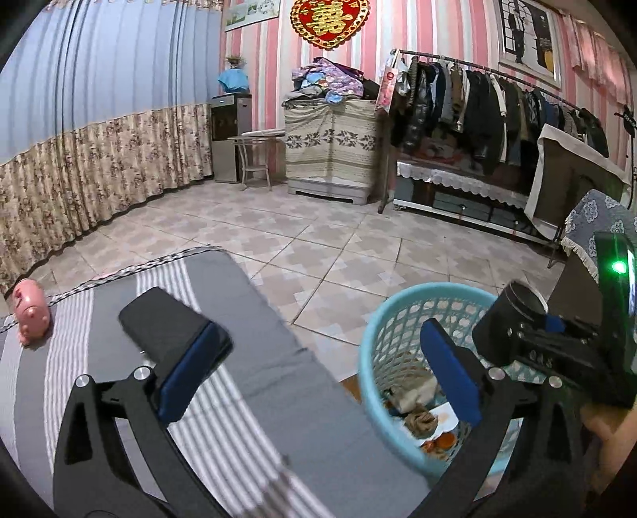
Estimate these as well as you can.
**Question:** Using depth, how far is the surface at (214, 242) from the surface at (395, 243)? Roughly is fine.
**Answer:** 1.1 meters

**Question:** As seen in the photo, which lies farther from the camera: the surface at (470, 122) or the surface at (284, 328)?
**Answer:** The surface at (470, 122)

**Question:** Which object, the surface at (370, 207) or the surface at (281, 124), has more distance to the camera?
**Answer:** The surface at (281, 124)

